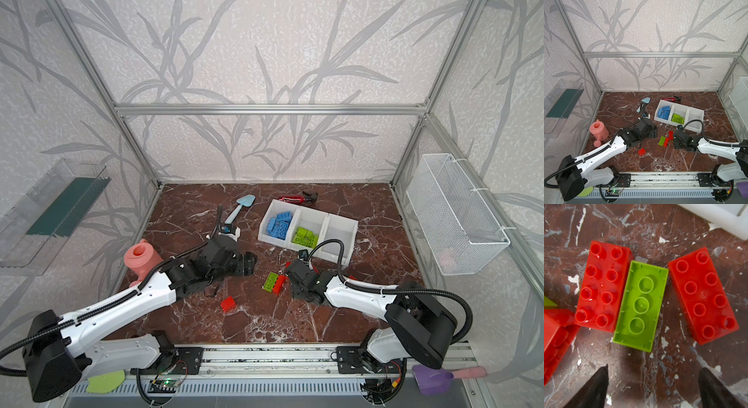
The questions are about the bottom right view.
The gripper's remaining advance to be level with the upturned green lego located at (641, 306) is 32 millimeters.
